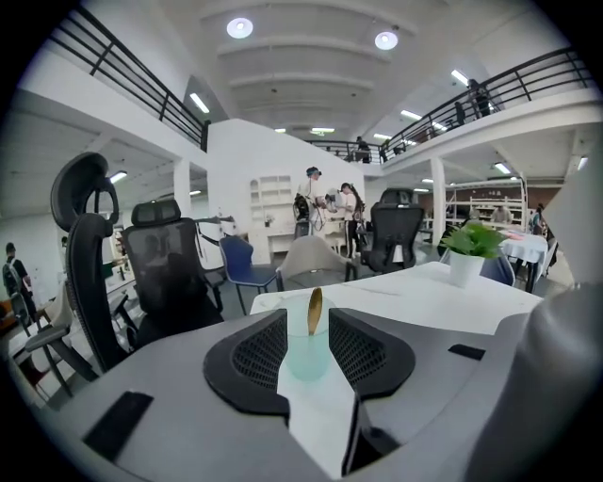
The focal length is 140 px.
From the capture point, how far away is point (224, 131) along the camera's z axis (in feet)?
9.005

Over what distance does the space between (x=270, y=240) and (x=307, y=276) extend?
136.6 centimetres

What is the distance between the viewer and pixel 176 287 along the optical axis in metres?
0.707

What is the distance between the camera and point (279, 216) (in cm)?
316.7

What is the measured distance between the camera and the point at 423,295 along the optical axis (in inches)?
11.20

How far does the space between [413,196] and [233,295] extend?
241.1 centimetres

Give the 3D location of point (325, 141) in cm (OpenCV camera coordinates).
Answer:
(74.2, -350.6, 445.0)

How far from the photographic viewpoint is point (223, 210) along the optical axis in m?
2.954

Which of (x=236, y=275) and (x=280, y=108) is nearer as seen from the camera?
(x=236, y=275)

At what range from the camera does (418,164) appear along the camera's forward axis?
10.735ft

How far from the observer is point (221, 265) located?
6.983 feet

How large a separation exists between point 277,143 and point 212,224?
7.768 feet

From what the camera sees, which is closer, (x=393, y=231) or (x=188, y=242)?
(x=188, y=242)

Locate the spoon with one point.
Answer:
(315,311)

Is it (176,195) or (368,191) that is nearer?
(176,195)

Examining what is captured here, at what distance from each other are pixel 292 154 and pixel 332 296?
3.438 meters

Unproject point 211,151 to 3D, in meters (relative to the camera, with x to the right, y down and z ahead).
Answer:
(-2.276, -2.183, 2.786)

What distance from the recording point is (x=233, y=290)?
1.975 m
